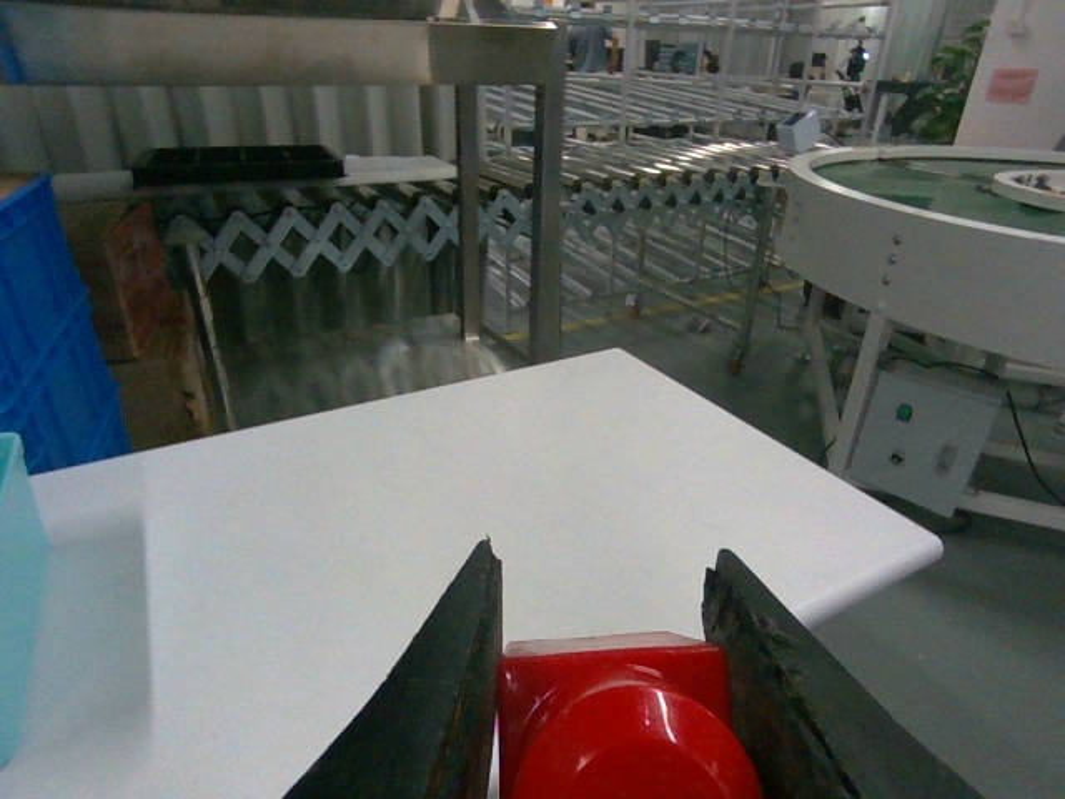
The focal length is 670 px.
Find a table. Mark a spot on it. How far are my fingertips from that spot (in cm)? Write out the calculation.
Where the fingertips would meet: pixel (601, 567), depth ≈ 10.1 cm
Table: pixel (333, 551), depth ≈ 55.2 cm
Forward = object depth − fingertip depth = 55.2 − 10.1 = 45.1 cm
Right of the fingertips ≈ -18.1 cm
Down from the fingertips ≈ 8.9 cm
Distance = √(forward² + right² + down²) = √(45.1² + (-18.1)² + 8.9²) = 49.4 cm
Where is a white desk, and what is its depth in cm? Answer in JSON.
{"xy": [416, 500], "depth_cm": 62.2}
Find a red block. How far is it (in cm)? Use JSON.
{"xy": [619, 724], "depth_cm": 7.0}
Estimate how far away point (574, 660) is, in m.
0.083
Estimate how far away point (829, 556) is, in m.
0.562
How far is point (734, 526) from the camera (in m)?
0.597
